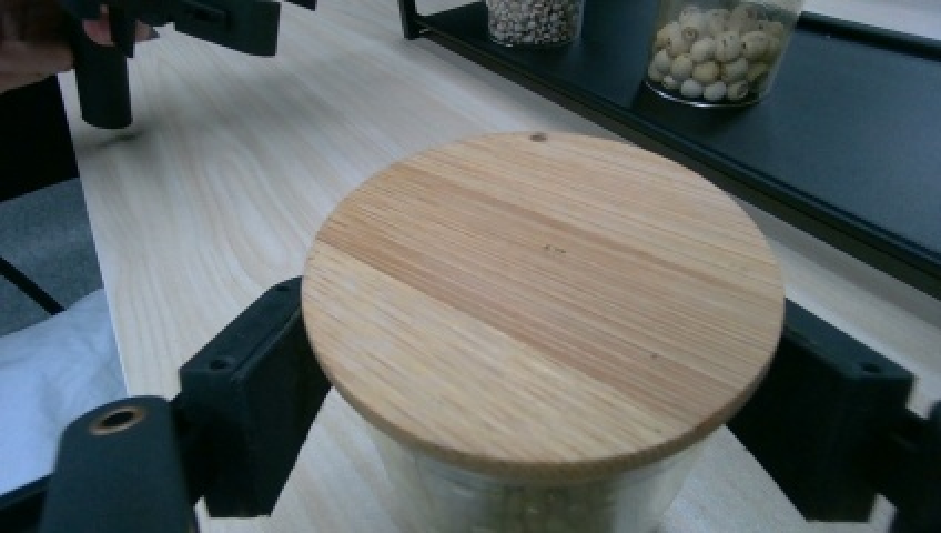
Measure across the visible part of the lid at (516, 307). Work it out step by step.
True span ≈ 6.9 cm
Edges: (302, 307), (782, 307)
Span in the image = 782 - 302 = 480 px
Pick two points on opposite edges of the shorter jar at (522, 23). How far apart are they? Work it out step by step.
True span ≈ 6.6 cm
Edges: (489, 23), (580, 23)
Span in the image = 580 - 489 = 91 px
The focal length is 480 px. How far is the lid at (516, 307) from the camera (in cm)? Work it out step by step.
Distance from the camera = focal length * true span / span in the image = 480 * 6.9 / 480 = 6.9 cm
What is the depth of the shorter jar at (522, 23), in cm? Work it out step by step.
Distance from the camera = focal length * true span / span in the image = 480 * 6.6 / 91 = 34.8 cm
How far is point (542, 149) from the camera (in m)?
0.103
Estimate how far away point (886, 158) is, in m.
0.249
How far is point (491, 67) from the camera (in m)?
0.380
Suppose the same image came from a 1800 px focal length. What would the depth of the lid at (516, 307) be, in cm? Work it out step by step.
Distance from the camera = focal length * true span / span in the image = 1800 * 6.9 / 480 = 25.9 cm
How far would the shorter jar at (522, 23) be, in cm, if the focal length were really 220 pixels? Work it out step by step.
Distance from the camera = focal length * true span / span in the image = 220 * 6.6 / 91 = 16.0 cm
